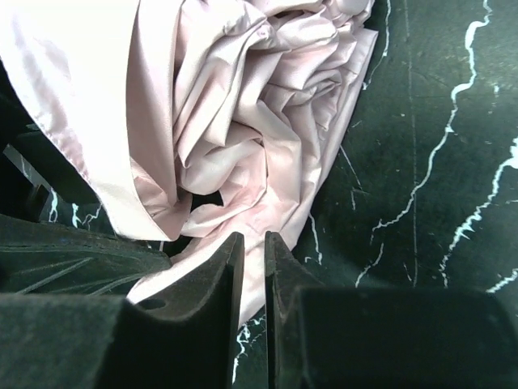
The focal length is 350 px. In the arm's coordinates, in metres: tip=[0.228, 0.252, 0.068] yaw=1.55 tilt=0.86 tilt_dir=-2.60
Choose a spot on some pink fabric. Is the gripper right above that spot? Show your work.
Pink fabric: at (188, 95)
Going straight down, the gripper lands at: (290, 222)
Error right in the image ≈ -0.005 m
Error up in the image ≈ 0.057 m
Image right, in the arm's axes = (cos(yaw), sin(yaw)) = (cos(1.55), sin(1.55)) = (0.021, 1.000)
Image up, in the arm's axes = (-sin(yaw), cos(yaw)) = (-1.000, 0.021)
Move = error right * image right + error up * image up = -0.005 * (0.021, 1.000) + 0.057 * (-1.000, 0.021) = (-0.057, -0.004) m
Target = tip + move = (0.228, 0.252) + (-0.057, -0.004) = (0.171, 0.248) m
Length of the move = sqrt((-0.057)^2 + (-0.004)^2) = 0.057 m
Lined up (within 0.02 m)? 0.057 >= 0.02, so no
